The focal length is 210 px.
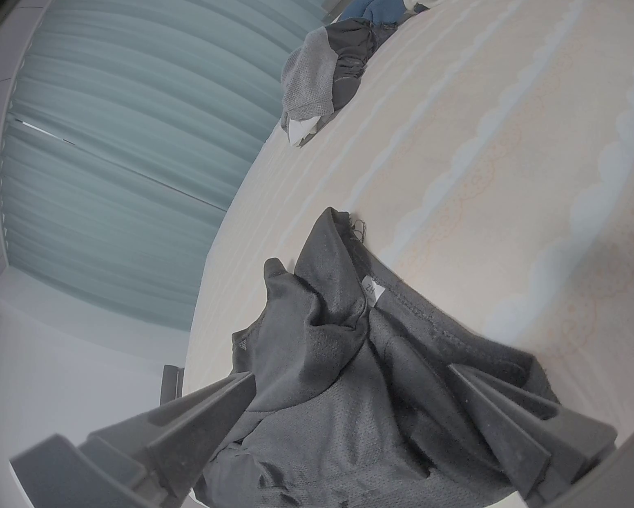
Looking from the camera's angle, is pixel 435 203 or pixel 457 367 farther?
pixel 435 203

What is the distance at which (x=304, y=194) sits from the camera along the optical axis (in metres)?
0.273

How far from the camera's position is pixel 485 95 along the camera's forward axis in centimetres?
9.7

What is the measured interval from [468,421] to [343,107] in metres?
0.381

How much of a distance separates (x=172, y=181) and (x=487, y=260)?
1.807m

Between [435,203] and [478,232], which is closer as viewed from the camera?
[478,232]

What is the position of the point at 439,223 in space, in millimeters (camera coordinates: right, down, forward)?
(65, -17, 101)

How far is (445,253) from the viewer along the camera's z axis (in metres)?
0.093

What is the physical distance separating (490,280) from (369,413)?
0.080 meters

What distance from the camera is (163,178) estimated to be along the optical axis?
1.344m

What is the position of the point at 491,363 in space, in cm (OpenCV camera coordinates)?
(6.6, 4.1, 5.8)

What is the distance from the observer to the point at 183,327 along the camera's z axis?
7.180 ft

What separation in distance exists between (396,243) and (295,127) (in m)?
0.339

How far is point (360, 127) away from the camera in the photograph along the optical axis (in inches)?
8.79

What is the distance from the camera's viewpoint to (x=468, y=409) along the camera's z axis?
5.4cm

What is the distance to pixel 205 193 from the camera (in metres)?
1.485

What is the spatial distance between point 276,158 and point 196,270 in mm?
1661

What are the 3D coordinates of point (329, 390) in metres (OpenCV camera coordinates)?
(0.005, 0.073, 0.100)

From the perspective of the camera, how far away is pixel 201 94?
1.112m

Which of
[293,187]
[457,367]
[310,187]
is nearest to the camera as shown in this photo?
[457,367]

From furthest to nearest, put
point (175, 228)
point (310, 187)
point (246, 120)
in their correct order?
point (175, 228)
point (246, 120)
point (310, 187)

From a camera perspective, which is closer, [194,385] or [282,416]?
[282,416]

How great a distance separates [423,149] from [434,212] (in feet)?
0.185
